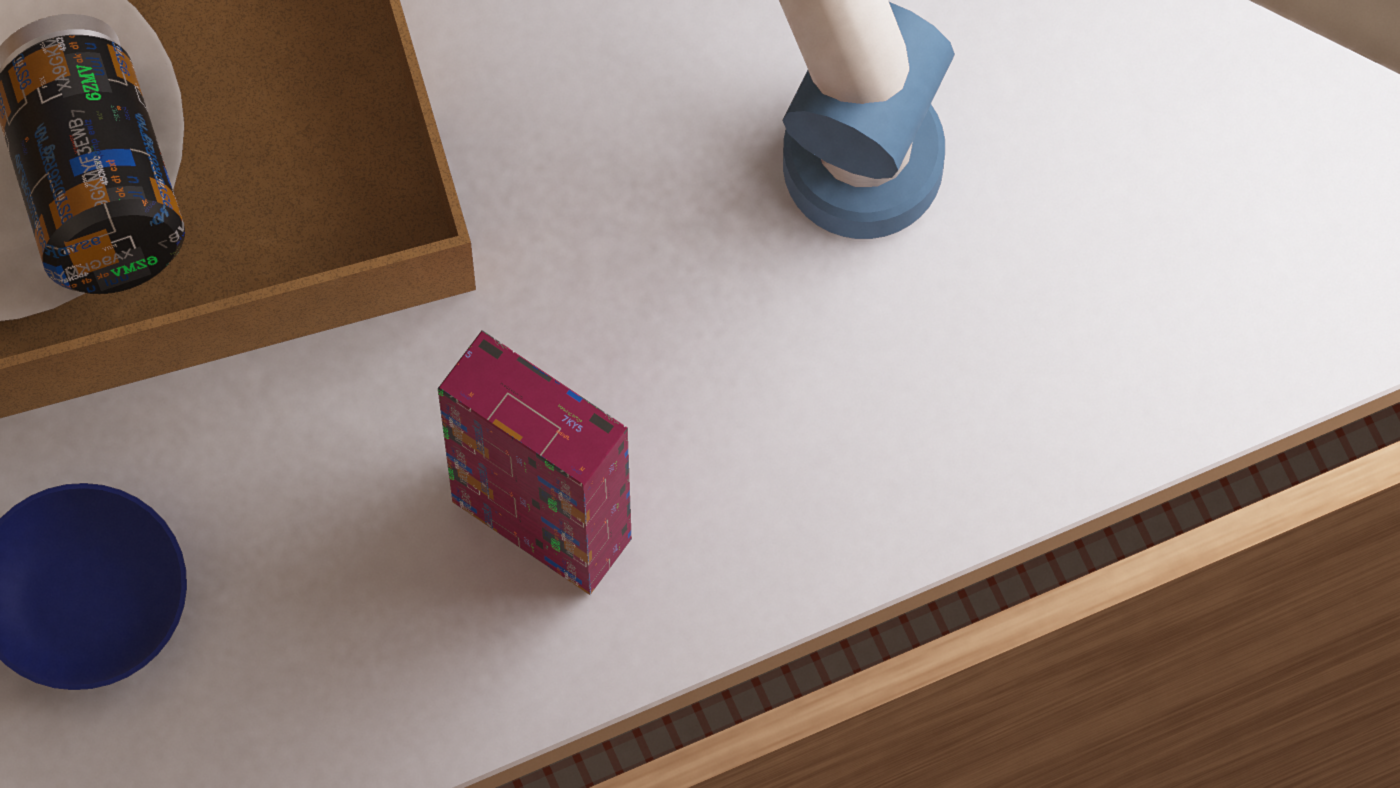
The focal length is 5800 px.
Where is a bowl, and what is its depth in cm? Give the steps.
Position in the image: (86, 586)
Opposite edges: (93, 484), (93, 688)
Span in pixels = 688 - 484 = 204 px
True span: about 11.2 cm
Distance from the camera = focal length * true span / span in pixels = 5800 * 11.2 / 204 = 318.4 cm
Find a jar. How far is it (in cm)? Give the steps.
Position in the image: (86, 156)
Opposite edges: (45, 18), (126, 289)
Span in pixels = sqrt((126 - 45)^2 + (289 - 18)^2) = 283 px
True span: about 15.6 cm
Distance from the camera = focal length * true span / span in pixels = 5800 * 15.6 / 283 = 319.7 cm
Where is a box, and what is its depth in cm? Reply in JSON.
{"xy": [536, 462], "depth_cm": 295.3}
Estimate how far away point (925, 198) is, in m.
3.160
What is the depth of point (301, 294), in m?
3.102
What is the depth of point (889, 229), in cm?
316.9
